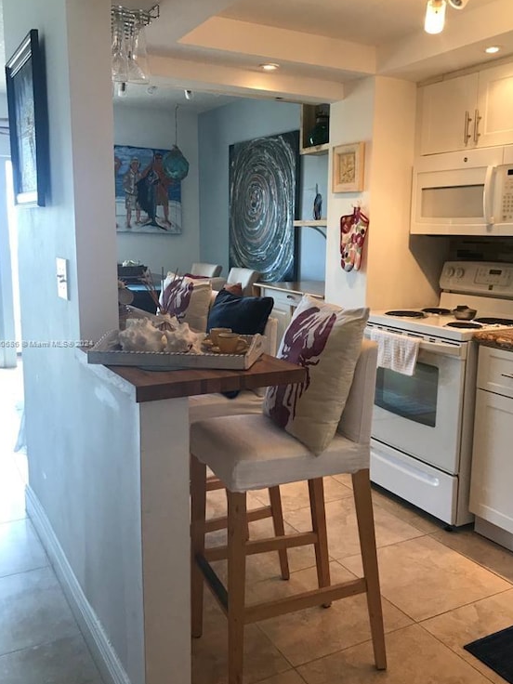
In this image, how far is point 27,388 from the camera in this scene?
2826mm

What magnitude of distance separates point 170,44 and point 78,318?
1498 millimetres

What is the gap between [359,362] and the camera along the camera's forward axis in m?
1.83

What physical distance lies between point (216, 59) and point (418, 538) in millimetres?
2409

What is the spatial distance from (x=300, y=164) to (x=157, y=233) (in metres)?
2.09

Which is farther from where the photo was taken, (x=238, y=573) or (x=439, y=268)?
(x=439, y=268)

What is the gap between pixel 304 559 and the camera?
259cm

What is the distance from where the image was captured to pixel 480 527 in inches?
110

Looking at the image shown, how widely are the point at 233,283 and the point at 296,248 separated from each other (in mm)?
573

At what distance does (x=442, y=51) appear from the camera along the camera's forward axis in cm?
279

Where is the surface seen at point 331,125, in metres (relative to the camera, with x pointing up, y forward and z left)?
(1.22, 3.52, -0.42)

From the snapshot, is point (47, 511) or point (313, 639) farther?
point (47, 511)

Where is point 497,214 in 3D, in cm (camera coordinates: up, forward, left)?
(58, 282, -110)

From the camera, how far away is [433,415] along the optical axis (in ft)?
9.43

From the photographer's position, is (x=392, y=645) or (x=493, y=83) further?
(x=493, y=83)

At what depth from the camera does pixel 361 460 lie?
1852 millimetres

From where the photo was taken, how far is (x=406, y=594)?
234 centimetres

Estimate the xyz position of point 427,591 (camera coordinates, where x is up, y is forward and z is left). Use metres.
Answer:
(-0.95, 2.36, -0.65)

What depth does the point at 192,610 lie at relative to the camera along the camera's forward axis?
208 centimetres

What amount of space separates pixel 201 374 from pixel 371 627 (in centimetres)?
102

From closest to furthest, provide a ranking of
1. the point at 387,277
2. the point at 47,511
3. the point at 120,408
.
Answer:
the point at 120,408 < the point at 47,511 < the point at 387,277

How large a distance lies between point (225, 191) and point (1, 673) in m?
4.65

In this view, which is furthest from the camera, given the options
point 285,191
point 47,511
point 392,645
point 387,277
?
point 285,191
